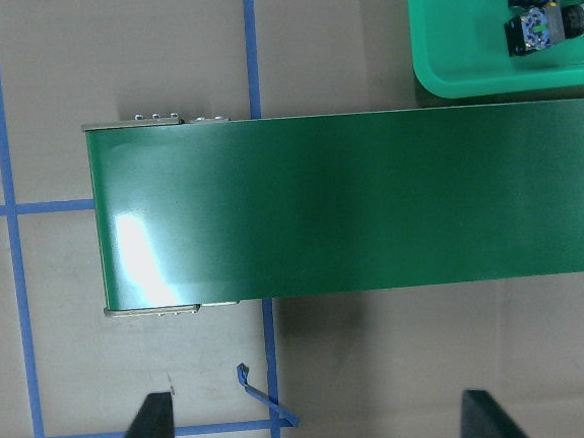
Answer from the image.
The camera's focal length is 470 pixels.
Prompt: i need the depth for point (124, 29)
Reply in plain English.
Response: The distance from the camera to point (124, 29) is 437 mm.

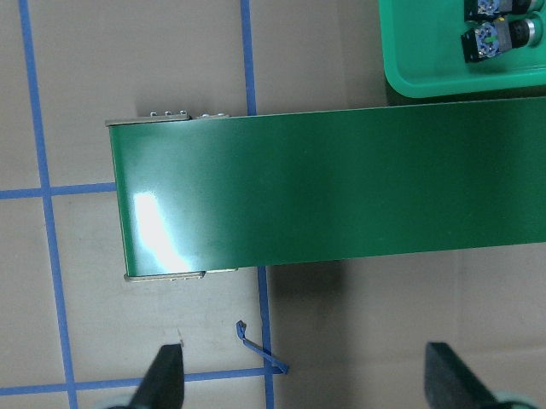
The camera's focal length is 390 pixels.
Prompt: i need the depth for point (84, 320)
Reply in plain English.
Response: The distance from the camera to point (84, 320) is 468 mm.

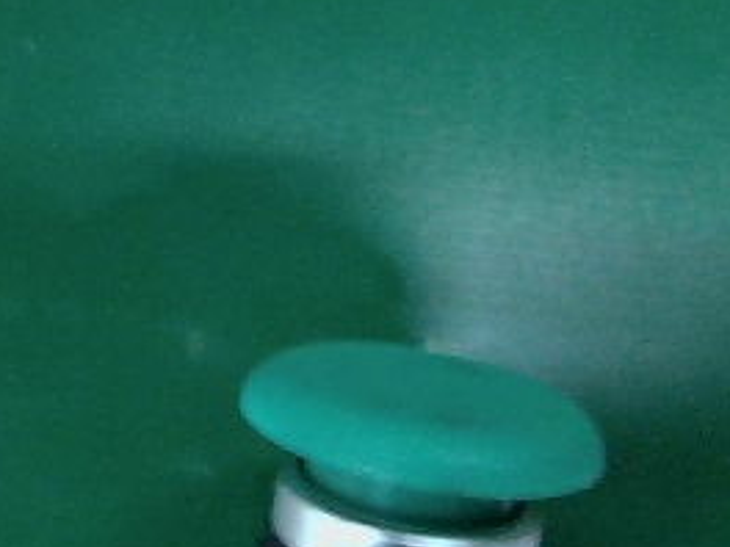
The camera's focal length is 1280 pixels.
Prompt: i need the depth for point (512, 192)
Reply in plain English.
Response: The distance from the camera to point (512, 192) is 173 mm.

